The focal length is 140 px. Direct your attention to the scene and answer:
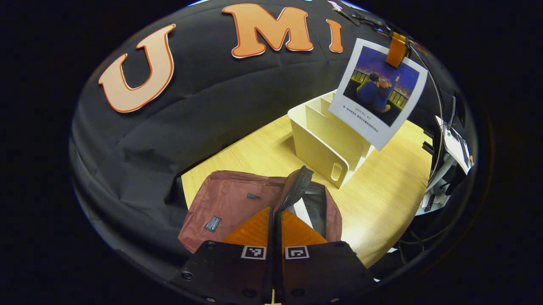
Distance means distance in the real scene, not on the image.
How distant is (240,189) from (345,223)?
0.304m

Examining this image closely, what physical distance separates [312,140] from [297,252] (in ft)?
1.022

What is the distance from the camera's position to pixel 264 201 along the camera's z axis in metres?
0.309

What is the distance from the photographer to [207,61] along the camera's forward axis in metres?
0.267

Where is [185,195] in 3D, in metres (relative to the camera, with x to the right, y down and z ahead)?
(-0.366, 0.188, 0.479)

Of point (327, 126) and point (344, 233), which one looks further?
point (327, 126)

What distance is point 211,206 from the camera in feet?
1.001

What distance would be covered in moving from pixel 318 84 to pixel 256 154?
0.548 m

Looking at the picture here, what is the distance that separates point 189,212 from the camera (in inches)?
11.28

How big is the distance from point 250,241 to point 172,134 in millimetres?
480

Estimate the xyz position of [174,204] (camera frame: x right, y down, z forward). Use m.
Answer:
(-0.407, 0.234, 0.437)

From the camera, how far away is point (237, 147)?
0.594m

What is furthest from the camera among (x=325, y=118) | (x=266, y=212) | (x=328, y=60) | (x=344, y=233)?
(x=328, y=60)

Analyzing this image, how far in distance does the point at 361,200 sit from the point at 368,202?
0.091ft

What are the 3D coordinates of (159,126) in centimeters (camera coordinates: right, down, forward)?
(-37.2, -11.4, 33.2)

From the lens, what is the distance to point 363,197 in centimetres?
31.9

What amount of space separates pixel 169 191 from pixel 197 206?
0.283m

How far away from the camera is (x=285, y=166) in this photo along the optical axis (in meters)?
0.472

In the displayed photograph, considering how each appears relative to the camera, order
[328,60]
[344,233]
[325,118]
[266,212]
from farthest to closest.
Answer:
[328,60] > [325,118] > [344,233] > [266,212]

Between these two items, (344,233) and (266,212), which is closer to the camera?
(266,212)

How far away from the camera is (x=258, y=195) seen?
1.057ft

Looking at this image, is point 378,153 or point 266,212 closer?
point 266,212

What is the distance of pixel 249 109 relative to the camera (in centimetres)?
51.2
